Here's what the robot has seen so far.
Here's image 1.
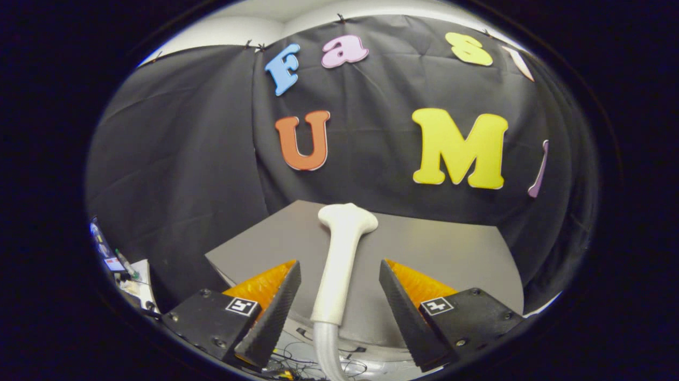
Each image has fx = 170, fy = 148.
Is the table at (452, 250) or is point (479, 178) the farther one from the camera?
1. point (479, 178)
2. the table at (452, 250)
1
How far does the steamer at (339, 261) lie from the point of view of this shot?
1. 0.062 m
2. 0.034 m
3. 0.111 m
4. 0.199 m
4
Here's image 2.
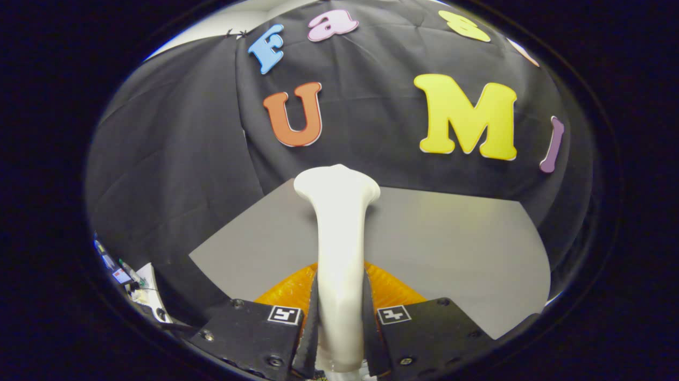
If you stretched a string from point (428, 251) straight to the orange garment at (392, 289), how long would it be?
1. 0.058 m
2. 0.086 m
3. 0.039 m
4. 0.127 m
4
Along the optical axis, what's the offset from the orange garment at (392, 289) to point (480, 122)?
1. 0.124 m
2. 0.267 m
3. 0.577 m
2
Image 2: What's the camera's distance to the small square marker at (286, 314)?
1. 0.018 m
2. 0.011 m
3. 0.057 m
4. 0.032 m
3
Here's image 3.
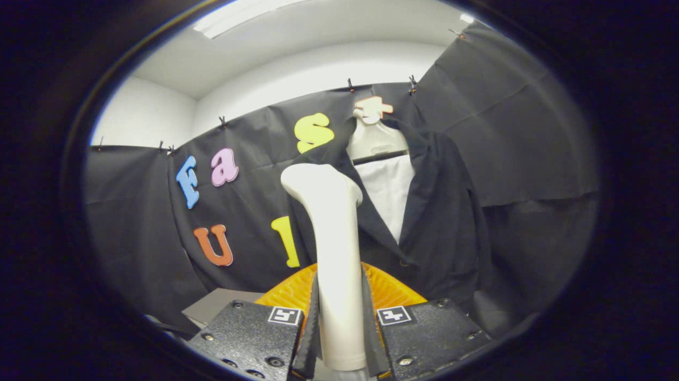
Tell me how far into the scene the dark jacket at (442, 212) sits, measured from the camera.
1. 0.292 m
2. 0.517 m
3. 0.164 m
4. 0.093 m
1
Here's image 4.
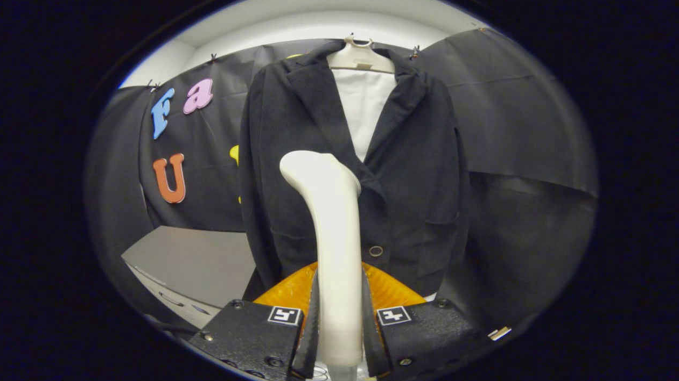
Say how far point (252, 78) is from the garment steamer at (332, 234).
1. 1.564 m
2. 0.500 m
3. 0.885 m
3
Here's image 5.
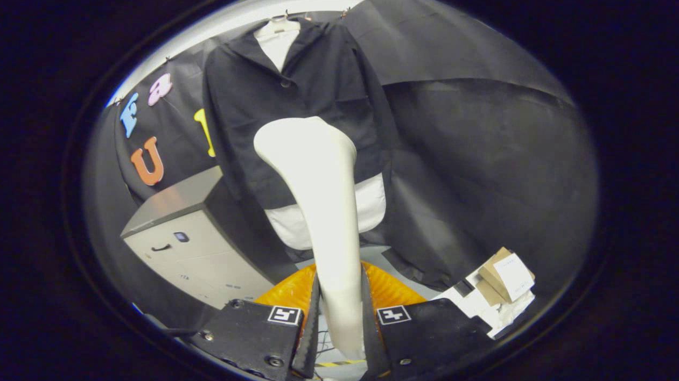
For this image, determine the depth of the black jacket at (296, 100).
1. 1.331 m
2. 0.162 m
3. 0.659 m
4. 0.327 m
4
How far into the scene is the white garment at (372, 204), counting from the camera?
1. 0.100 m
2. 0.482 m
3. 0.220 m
2
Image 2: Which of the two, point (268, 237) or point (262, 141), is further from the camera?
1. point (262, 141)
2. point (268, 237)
1
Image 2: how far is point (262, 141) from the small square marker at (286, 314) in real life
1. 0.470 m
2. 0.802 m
2
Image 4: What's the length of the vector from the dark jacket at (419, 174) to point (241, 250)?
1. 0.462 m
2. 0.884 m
1
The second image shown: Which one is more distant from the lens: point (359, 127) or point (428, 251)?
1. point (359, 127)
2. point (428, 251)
1
